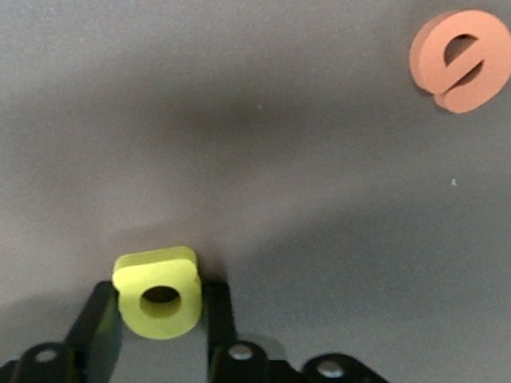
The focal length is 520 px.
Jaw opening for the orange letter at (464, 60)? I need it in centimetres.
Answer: Around 2.6 centimetres, I'd say.
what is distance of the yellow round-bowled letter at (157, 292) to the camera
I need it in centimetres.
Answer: I'd say 15.7 centimetres.
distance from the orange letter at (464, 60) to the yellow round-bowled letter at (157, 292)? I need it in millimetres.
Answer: Just about 109 millimetres.
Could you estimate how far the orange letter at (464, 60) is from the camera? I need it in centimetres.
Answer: Around 13.7 centimetres.
